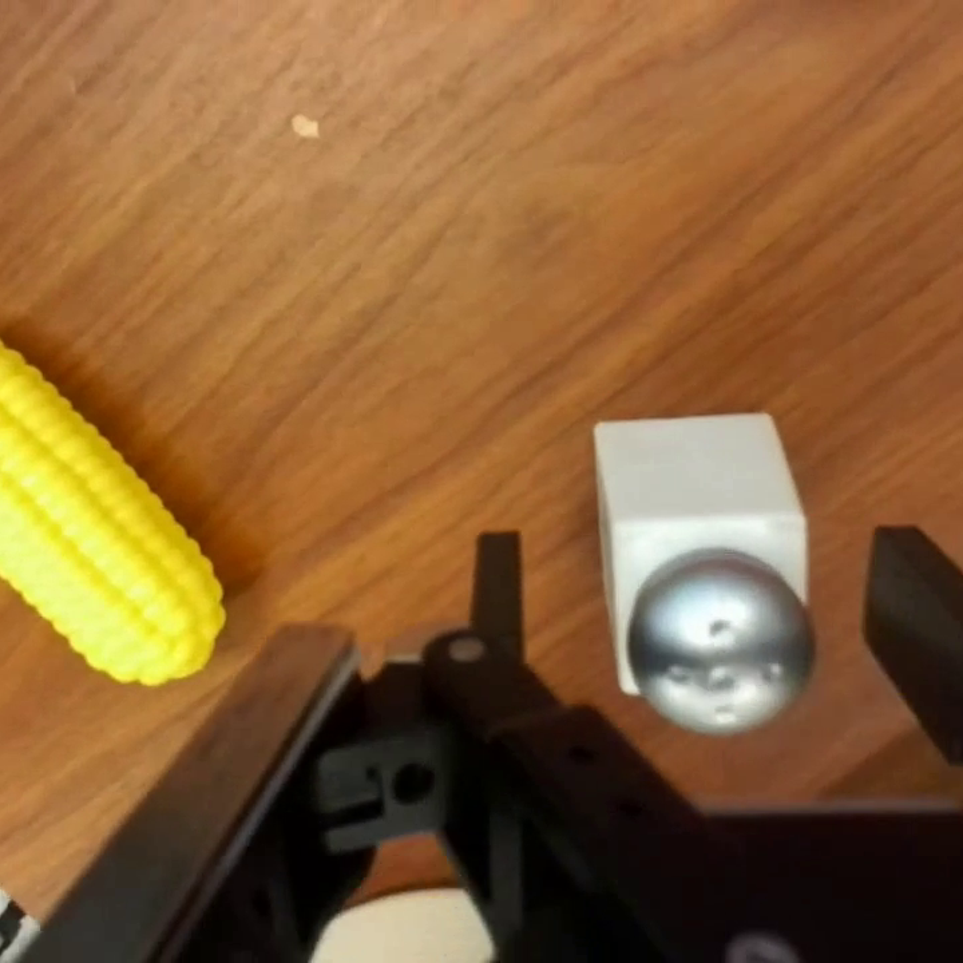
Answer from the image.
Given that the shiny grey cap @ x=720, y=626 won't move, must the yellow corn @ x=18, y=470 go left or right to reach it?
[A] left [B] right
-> [B]
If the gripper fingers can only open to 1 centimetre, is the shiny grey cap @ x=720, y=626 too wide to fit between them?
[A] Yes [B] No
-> [A]
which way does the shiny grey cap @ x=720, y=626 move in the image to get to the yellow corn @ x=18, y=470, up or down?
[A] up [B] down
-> [A]
